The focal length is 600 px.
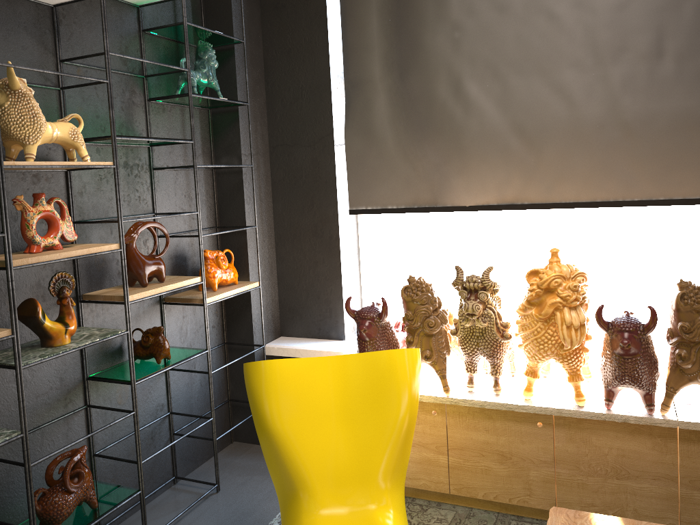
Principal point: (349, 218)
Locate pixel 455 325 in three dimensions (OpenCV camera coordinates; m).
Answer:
(0.47, 0.47, 2.70)

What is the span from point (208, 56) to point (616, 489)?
2.74 m

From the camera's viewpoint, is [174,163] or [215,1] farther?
[215,1]

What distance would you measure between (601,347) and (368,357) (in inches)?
62.5

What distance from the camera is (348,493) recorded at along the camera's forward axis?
2.05 metres

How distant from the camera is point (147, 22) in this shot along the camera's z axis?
298 cm

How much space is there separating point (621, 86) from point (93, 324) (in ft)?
8.67

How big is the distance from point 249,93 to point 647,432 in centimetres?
258

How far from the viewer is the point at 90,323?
262cm

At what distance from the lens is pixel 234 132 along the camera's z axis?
3.39m

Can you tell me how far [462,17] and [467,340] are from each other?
164 cm

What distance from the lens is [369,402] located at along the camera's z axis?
2131 mm

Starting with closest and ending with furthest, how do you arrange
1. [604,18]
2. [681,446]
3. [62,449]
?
[62,449] < [681,446] < [604,18]

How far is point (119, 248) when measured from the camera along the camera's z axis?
2437 millimetres

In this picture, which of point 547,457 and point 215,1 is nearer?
point 547,457

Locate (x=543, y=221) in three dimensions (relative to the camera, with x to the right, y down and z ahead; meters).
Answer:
(1.06, 0.02, 3.31)

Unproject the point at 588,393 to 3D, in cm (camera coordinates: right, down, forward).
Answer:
(102, 75, 260)

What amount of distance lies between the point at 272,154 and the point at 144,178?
2.96ft

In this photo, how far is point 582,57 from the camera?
2.91m

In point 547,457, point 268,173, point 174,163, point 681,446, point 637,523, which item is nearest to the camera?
point 637,523

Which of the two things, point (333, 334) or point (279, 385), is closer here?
point (279, 385)

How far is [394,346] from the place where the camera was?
2.78 metres

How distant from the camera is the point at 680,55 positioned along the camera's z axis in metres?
2.75
